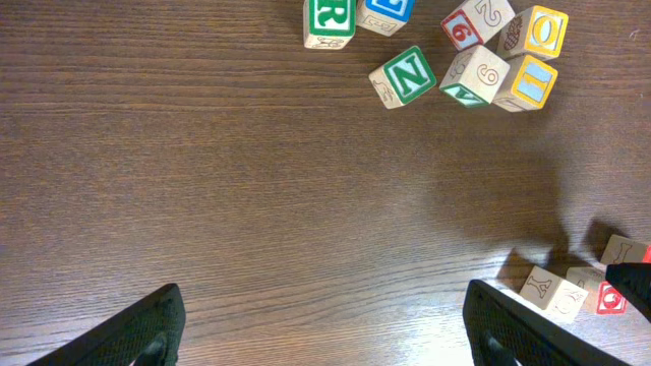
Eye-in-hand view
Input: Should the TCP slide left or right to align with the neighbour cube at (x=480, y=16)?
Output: right
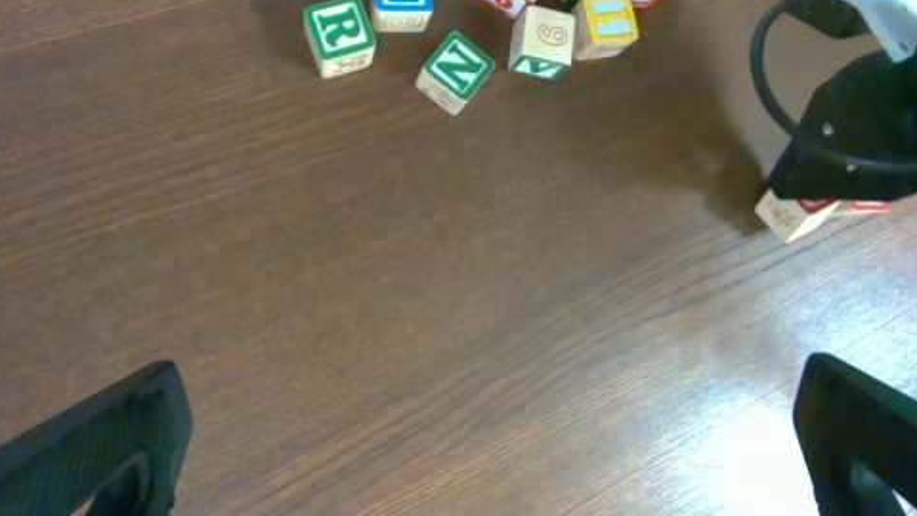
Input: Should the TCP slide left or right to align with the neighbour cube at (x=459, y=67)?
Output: left
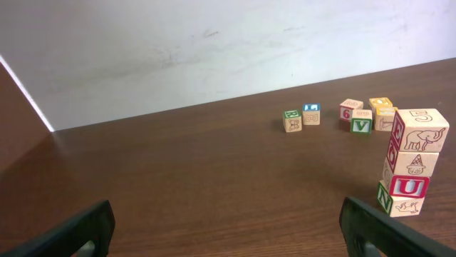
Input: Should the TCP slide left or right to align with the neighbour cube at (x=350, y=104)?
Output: right
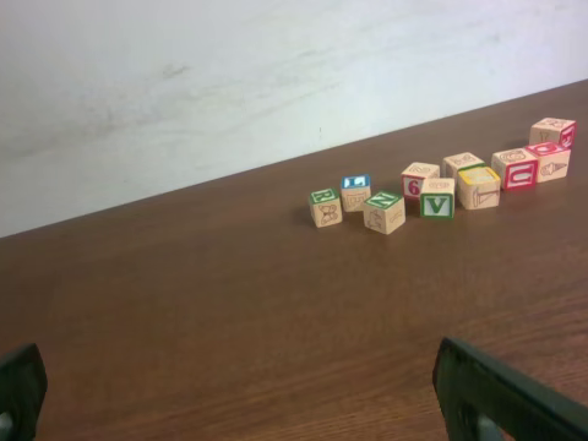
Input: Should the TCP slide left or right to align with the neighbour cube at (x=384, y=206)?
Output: right
